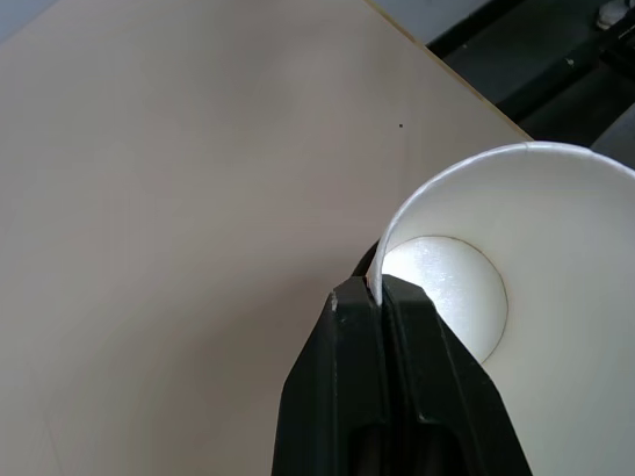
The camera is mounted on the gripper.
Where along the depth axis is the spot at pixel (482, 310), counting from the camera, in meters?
0.145 meters
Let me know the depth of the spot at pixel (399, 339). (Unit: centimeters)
6.8 centimeters
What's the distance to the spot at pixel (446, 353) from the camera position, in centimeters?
6.6 centimeters
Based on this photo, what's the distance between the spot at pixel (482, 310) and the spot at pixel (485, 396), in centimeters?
9.0 centimeters
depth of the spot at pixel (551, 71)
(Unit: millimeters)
893 millimeters
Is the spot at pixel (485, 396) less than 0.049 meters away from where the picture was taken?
no
